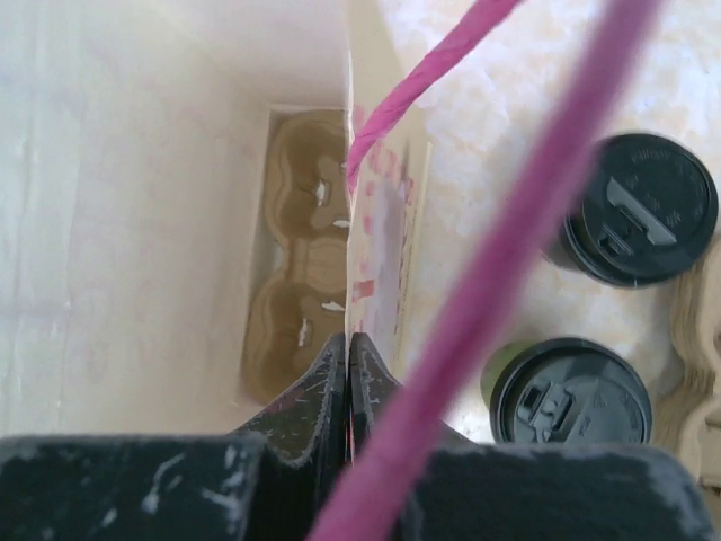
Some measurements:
Q1. quick q: the point at (330, 415) under 5 centimeters from the cam?
A1. No

Q2. Given the point at (171, 511) and the point at (670, 38), return the one farther from the camera. Answer in a sentence.
A2. It's the point at (670, 38).

Q3. I'd like to know the distance between the point at (330, 415) and the point at (670, 38). Tell me briefly.
A3. About 44.7 centimeters, straight-line.

Q4. distance camera the point at (472, 404)
Answer in a sentence.
A4. That's 38.6 centimeters.

Q5. Check if the point at (80, 161) is closer to camera than the point at (144, 177).
A5. Yes

Q6. The point at (144, 177) from the point at (472, 404), distance? Tell me briefly.
A6. Best guess: 28.7 centimeters.

Q7. The point at (603, 375) — depth? Tell me briefly.
A7. 26.7 centimeters from the camera.

